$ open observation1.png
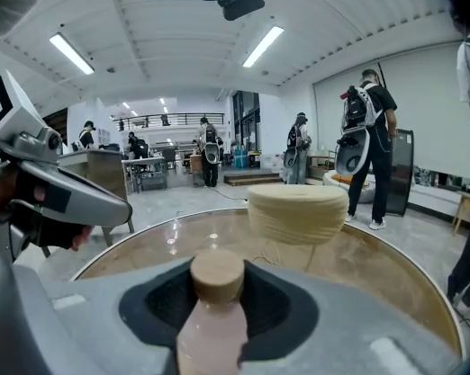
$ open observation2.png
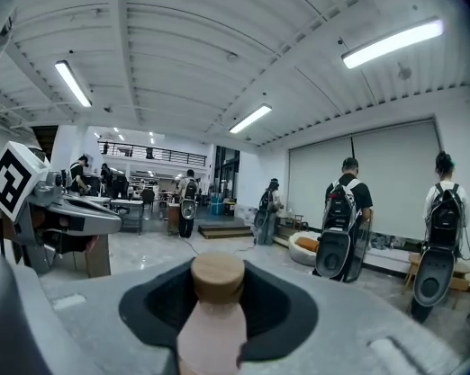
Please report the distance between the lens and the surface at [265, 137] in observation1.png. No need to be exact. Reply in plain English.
Its depth is about 525 centimeters.

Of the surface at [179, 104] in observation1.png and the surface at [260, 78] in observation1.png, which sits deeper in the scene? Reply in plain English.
The surface at [179, 104] in observation1.png is the more distant one.

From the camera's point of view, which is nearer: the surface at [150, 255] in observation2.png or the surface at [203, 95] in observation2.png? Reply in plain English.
That's the surface at [150, 255] in observation2.png.

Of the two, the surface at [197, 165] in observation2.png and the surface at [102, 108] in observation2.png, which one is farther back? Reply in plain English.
Probably the surface at [197, 165] in observation2.png.

